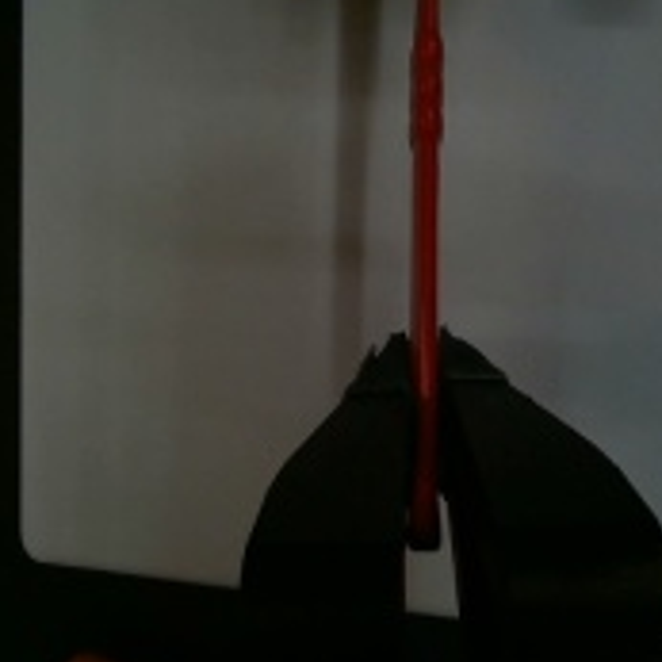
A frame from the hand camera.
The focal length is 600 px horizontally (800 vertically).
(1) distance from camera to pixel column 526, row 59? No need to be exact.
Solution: Roughly 17 cm.
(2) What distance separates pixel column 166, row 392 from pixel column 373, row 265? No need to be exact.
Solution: I'd say 8 cm.
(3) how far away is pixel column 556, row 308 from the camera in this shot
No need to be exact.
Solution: 17 cm.
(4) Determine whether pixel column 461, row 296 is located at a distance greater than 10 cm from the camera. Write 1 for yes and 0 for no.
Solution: 1
